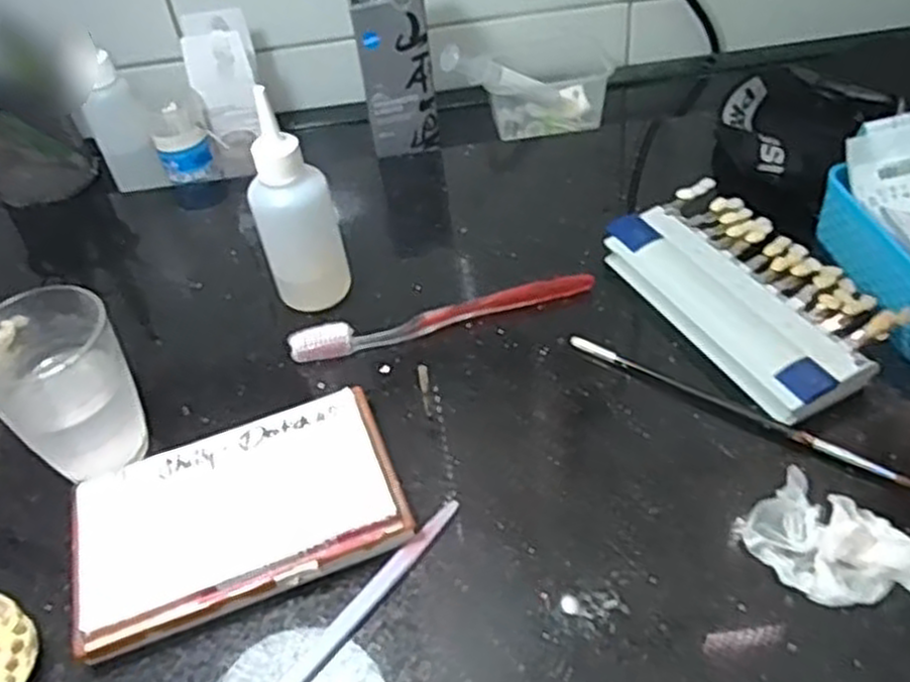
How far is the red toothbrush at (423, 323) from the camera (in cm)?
49.5
